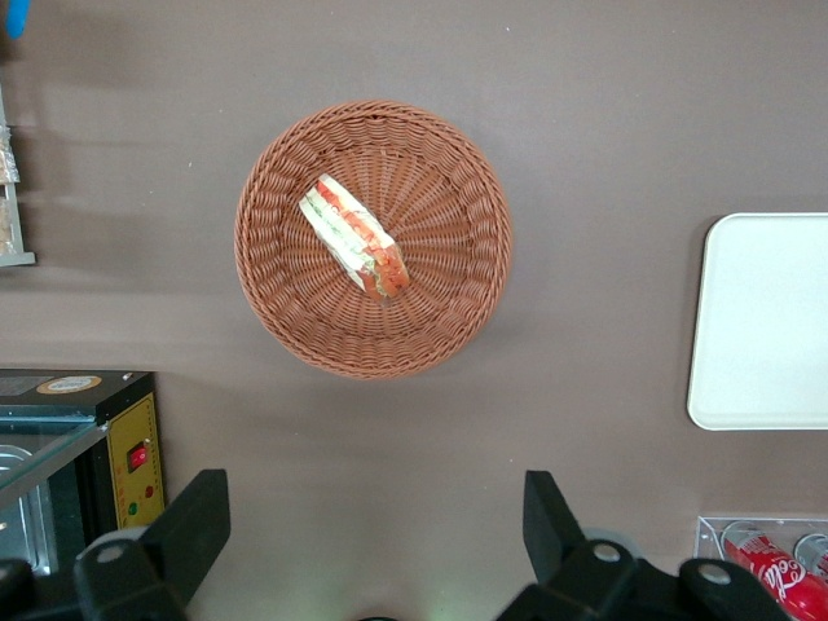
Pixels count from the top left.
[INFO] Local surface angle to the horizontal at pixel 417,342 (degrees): 53 degrees
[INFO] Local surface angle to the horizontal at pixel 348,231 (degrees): 48 degrees
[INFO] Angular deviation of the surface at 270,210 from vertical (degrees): 30 degrees
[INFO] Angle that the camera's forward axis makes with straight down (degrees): 11 degrees
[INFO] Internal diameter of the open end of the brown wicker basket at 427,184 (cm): 27.3 cm
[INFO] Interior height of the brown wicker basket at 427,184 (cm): 4.6 cm
